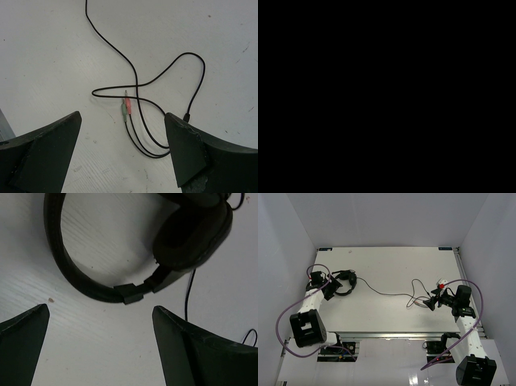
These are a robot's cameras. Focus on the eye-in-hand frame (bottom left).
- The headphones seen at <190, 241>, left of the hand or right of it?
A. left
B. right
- B
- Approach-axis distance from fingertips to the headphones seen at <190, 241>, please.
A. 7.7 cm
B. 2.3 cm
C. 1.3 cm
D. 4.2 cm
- A
